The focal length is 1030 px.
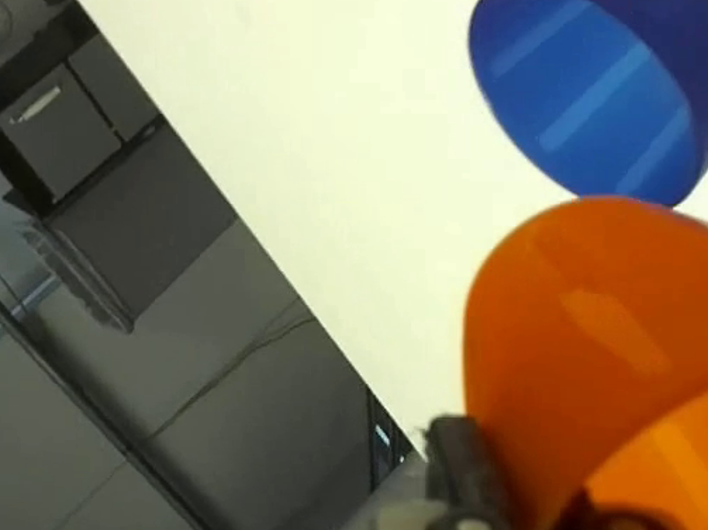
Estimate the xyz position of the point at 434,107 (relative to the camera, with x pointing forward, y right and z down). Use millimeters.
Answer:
(517, 39, -76)

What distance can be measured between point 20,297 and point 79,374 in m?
0.239

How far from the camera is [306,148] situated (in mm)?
673

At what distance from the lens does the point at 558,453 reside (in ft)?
0.451

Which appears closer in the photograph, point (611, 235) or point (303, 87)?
point (611, 235)

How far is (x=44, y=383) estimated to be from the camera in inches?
96.41

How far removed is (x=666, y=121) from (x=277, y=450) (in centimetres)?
248.0

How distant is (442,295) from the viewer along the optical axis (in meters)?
0.692

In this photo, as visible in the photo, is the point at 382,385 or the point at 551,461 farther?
the point at 382,385

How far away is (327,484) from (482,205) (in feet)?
7.687

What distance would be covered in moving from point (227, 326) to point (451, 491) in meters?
2.484

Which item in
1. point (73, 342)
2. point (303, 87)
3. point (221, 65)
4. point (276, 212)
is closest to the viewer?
point (303, 87)

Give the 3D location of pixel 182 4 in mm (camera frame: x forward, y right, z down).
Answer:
(650, -107, -161)

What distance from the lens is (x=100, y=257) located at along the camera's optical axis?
1.853 meters

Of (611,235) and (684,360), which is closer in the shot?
(684,360)

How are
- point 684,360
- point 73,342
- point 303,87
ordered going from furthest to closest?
point 73,342, point 303,87, point 684,360

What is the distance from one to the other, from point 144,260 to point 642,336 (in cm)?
179.8

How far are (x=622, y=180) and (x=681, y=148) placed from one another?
1.8 centimetres

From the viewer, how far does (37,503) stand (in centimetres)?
247.4

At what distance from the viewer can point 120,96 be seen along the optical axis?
7.152ft

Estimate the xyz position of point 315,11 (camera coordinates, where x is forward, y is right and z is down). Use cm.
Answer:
(53.5, -2.0, -12.7)

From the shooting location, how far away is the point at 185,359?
8.391ft

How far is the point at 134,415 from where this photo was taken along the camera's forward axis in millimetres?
2509
